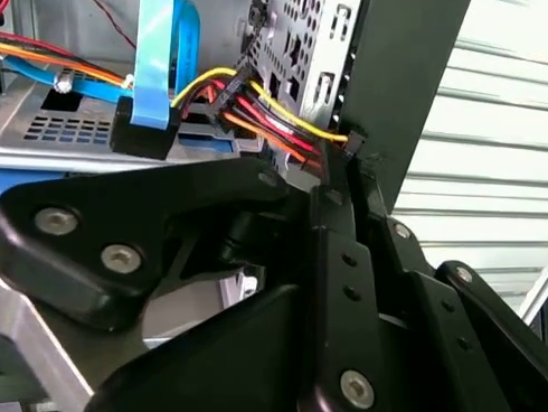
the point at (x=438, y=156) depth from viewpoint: 0.393 meters
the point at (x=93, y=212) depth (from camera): 0.078 meters
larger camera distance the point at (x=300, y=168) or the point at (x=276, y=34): The point at (x=276, y=34)
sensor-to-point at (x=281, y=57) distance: 0.218 meters
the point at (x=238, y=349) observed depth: 0.071 meters
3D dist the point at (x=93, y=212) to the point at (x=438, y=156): 0.366 meters
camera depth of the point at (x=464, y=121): 0.376 meters
